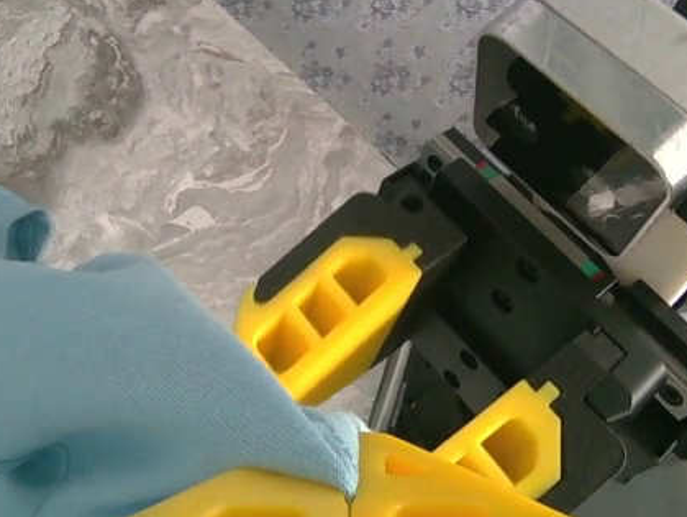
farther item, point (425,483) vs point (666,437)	Point (666,437).
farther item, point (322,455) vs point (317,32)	Point (317,32).
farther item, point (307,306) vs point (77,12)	Point (77,12).
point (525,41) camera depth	0.11 metres.
